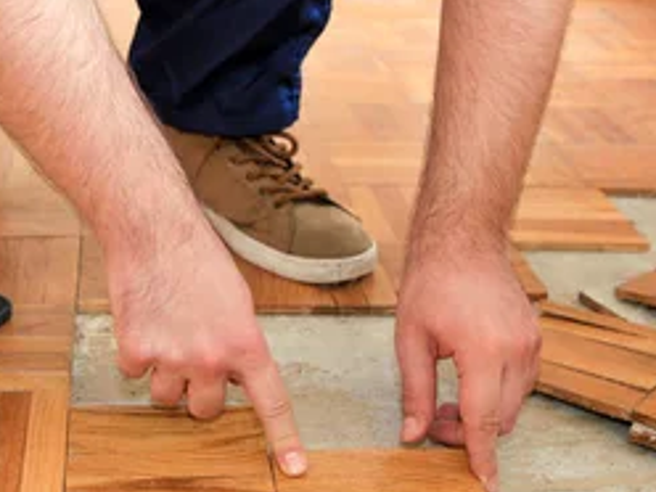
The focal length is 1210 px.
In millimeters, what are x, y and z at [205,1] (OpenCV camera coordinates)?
(-124, -247, 1207)

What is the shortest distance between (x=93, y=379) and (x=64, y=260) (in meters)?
0.24

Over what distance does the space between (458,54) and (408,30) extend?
1.29 meters

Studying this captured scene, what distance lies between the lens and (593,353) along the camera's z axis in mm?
1083

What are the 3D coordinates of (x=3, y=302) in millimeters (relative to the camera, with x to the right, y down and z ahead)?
(-291, 52, 1065)

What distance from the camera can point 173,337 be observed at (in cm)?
82

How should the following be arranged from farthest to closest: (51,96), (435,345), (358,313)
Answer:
(358,313)
(435,345)
(51,96)

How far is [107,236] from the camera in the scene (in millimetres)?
817

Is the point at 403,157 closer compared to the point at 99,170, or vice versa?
the point at 99,170

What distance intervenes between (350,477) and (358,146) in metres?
0.77

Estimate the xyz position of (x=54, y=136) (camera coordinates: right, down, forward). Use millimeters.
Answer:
(-182, -73, 788)

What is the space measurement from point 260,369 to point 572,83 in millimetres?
1257

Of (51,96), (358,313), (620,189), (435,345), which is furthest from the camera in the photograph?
(620,189)

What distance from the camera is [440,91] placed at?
3.20 ft

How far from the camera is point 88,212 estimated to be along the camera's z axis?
815 millimetres

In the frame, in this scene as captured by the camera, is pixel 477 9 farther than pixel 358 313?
No

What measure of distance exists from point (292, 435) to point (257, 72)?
48cm

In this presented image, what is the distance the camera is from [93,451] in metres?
0.90

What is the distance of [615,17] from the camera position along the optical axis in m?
2.44

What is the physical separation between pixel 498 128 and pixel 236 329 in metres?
0.26

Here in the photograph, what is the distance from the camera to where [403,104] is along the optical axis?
5.87 ft

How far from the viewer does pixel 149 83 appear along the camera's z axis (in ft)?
4.19

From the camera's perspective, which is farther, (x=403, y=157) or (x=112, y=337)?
(x=403, y=157)
